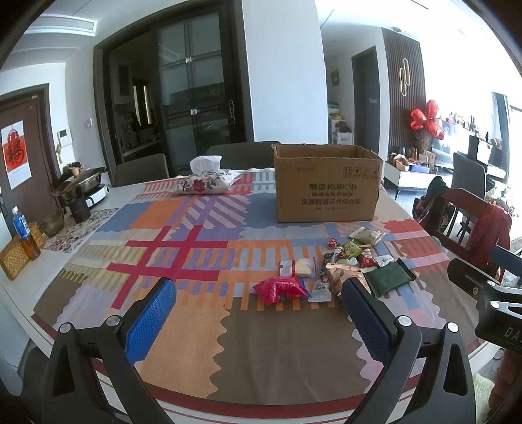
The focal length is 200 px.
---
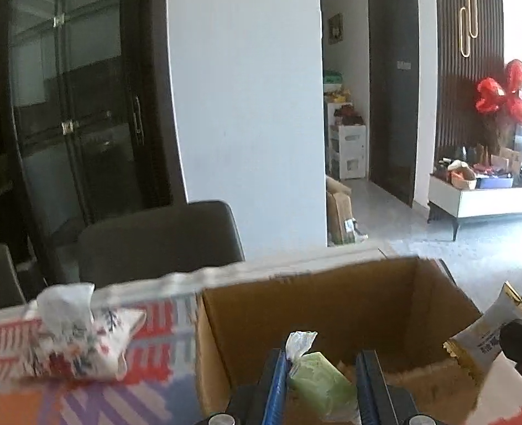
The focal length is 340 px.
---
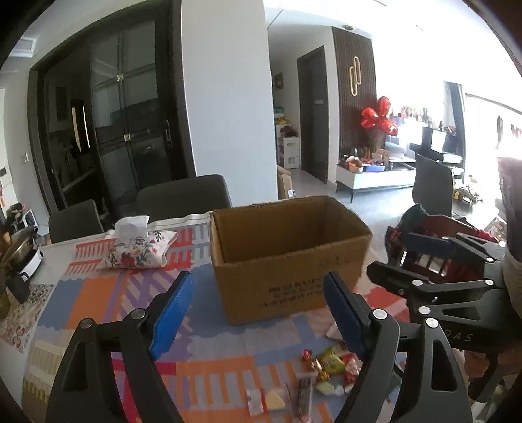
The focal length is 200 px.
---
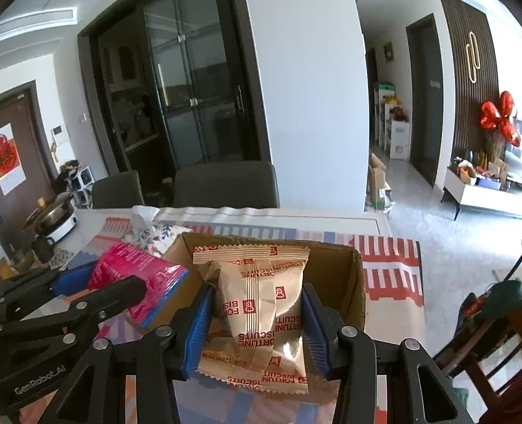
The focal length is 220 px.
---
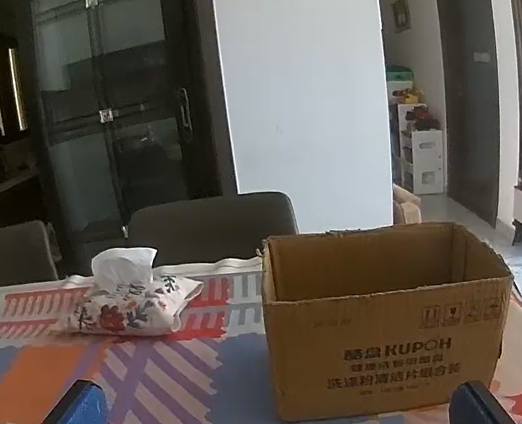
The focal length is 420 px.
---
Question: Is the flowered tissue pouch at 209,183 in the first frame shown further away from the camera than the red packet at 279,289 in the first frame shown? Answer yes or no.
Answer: yes

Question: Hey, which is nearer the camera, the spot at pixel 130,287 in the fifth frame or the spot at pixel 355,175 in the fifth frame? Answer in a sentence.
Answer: Weighing the spot at pixel 130,287 in the fifth frame against the spot at pixel 355,175 in the fifth frame for camera distance, the nearer is the spot at pixel 130,287 in the fifth frame.

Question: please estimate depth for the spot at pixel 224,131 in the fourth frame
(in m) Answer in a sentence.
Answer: The spot at pixel 224,131 in the fourth frame sits 1.431 m from the camera.

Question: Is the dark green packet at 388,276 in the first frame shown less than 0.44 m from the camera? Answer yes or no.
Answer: yes

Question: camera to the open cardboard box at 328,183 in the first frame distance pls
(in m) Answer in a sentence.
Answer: The z-distance from the camera to the open cardboard box at 328,183 in the first frame is 0.383 m.

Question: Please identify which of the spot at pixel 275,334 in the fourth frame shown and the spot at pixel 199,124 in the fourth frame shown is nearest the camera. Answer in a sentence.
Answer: Looking at the spot at pixel 275,334 in the fourth frame shown and the spot at pixel 199,124 in the fourth frame shown, the camera sits closer to the spot at pixel 275,334 in the fourth frame shown.

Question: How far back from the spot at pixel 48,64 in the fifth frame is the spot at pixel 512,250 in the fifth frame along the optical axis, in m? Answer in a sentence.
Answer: The spot at pixel 512,250 in the fifth frame is more remote from the camera than the spot at pixel 48,64 in the fifth frame by 0.765 m.

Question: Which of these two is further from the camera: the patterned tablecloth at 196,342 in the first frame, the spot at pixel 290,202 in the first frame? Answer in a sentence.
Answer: Of the patterned tablecloth at 196,342 in the first frame and the spot at pixel 290,202 in the first frame, the more remote from the camera is the spot at pixel 290,202 in the first frame.

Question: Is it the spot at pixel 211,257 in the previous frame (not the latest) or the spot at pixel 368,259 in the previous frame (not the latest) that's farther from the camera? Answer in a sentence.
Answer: Between the spot at pixel 211,257 in the previous frame (not the latest) and the spot at pixel 368,259 in the previous frame (not the latest), the greater distance from the camera belongs to the spot at pixel 368,259 in the previous frame (not the latest).

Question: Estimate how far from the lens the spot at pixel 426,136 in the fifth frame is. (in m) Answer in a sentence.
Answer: The camera is separated from the spot at pixel 426,136 in the fifth frame by 3.499 m.

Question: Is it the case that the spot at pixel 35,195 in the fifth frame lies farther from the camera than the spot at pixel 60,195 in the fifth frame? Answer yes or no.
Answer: yes

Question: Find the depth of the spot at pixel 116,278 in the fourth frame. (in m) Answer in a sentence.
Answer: Along the camera's viewing axis, the spot at pixel 116,278 in the fourth frame is 0.134 m out.

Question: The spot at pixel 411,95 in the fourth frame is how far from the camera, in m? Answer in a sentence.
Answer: The z-distance from the camera to the spot at pixel 411,95 in the fourth frame is 2.330 m.

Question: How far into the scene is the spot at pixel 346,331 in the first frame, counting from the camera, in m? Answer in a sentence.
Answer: By my estimate, the spot at pixel 346,331 in the first frame is 0.212 m from the camera.

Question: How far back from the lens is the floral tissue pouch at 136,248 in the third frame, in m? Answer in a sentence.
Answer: The floral tissue pouch at 136,248 in the third frame sits 0.428 m from the camera.

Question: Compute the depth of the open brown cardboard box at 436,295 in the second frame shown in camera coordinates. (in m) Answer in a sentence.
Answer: The image puts the open brown cardboard box at 436,295 in the second frame shown at a depth of 0.299 m.

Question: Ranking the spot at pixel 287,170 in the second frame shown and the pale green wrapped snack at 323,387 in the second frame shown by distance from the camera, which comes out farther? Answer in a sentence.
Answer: Of the spot at pixel 287,170 in the second frame shown and the pale green wrapped snack at 323,387 in the second frame shown, the more distant from the viewpoint is the spot at pixel 287,170 in the second frame shown.

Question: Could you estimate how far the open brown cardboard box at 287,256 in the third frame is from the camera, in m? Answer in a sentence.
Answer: By my estimate, the open brown cardboard box at 287,256 in the third frame is 0.239 m from the camera.

